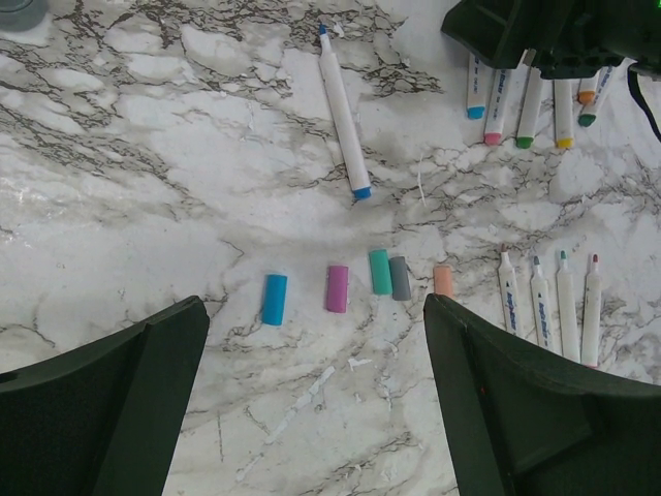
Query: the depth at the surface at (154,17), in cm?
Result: 21.7 cm
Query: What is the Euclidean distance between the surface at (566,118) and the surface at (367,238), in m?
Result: 0.222 m
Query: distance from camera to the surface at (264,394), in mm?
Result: 254 mm
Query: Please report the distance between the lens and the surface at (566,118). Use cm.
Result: 35.2 cm
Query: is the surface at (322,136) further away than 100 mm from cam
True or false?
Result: True
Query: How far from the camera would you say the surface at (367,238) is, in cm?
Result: 28.1 cm
